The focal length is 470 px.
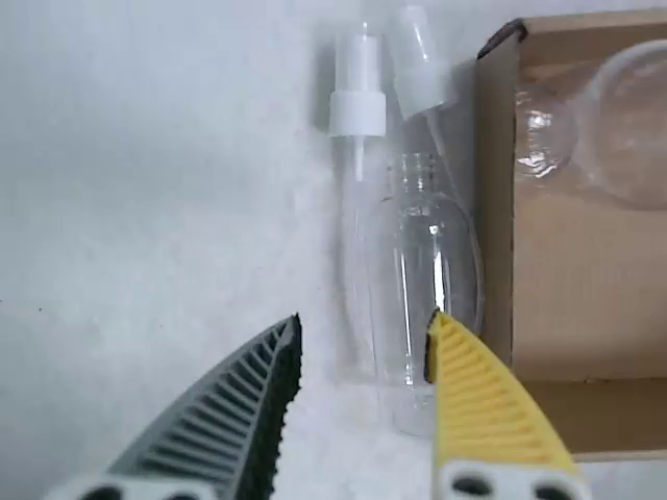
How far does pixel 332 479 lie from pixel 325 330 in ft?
0.259

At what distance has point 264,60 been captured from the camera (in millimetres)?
204

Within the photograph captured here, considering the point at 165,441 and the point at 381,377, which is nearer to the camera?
the point at 165,441

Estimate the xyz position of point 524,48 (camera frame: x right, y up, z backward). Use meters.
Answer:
(0.069, 0.074, -0.172)

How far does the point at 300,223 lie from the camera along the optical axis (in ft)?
0.710

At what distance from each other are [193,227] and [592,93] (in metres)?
0.185

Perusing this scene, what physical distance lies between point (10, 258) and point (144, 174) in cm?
7.6

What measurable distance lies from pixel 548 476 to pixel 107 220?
0.204 meters

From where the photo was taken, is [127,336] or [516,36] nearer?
[516,36]

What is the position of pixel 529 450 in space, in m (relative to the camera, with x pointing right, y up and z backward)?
(0.034, -0.035, -0.082)

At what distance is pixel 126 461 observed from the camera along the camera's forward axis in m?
0.082

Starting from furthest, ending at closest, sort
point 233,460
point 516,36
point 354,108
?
point 354,108 > point 516,36 > point 233,460

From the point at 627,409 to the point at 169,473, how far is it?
0.190 meters

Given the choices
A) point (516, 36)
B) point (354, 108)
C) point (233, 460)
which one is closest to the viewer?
point (233, 460)

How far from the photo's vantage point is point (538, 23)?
15.3cm

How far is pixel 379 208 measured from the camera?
0.705ft

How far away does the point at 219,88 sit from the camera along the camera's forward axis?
20.6 centimetres

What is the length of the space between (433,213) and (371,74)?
0.066 m

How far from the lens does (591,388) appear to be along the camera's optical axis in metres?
0.218

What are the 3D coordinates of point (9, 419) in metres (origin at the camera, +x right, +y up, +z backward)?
(-0.163, -0.084, -0.236)

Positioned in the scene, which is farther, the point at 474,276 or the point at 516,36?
the point at 474,276

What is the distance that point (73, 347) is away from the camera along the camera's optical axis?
22.9 cm

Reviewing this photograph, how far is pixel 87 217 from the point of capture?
217 mm
